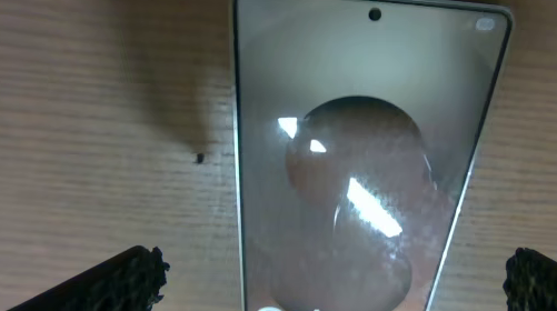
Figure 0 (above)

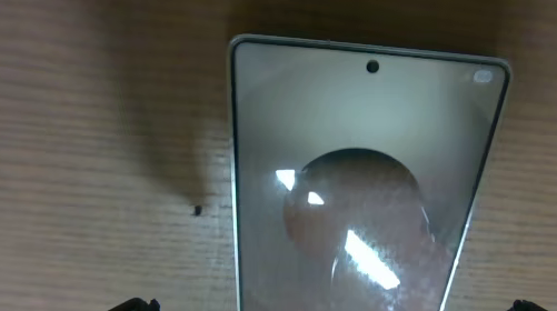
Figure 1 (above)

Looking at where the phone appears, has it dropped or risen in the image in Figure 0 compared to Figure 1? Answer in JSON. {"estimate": "risen"}
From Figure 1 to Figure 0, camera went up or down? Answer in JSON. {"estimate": "down"}
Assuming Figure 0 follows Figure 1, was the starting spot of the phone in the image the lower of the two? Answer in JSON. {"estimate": "yes"}
